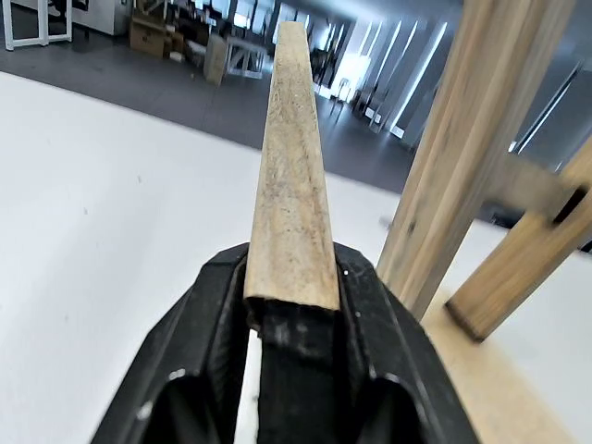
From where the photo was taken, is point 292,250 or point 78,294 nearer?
point 292,250

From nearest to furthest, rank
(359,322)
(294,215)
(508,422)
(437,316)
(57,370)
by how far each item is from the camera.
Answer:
(359,322) → (294,215) → (57,370) → (508,422) → (437,316)

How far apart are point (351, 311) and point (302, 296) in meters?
0.012

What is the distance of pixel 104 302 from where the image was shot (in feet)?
0.535

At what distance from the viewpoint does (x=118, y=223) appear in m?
0.218

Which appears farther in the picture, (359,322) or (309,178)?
(309,178)

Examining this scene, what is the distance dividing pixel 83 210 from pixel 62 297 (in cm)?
8.7

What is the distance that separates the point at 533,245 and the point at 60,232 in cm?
33.4

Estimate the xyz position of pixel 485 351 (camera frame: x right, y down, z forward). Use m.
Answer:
(0.162, 0.098, 0.242)

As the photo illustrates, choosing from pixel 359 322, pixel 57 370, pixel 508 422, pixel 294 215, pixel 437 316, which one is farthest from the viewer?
pixel 437 316

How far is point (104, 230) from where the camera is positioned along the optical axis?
8.12 inches

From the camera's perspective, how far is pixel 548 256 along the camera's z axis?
0.199 m

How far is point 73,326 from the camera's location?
0.479 feet

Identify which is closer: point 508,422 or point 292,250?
point 292,250

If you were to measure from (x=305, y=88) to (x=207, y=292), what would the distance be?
11.1 cm

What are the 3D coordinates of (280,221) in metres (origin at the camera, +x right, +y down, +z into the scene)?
(-0.005, -0.005, 0.082)

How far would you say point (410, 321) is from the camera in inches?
2.36

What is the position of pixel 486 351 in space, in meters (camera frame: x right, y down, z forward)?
(0.162, 0.098, 0.242)

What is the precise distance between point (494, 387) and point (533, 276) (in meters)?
0.087

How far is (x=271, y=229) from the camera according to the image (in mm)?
80

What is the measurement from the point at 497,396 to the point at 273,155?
0.231 metres

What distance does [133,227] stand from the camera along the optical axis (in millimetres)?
221

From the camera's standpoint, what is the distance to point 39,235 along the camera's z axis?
0.593ft
